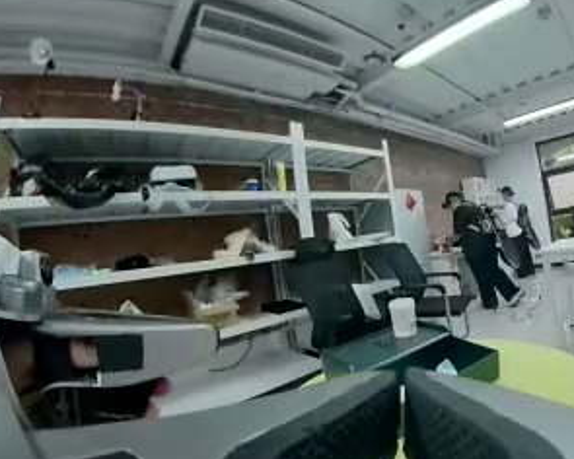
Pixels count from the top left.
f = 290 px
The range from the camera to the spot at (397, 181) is 3.91 m.
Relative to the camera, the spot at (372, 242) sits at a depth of 2.63 m.
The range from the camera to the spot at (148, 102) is 2.63 m.
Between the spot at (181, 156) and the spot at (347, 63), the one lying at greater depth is the spot at (347, 63).
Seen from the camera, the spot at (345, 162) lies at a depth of 3.12 m.
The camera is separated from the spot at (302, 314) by 2.24 m.
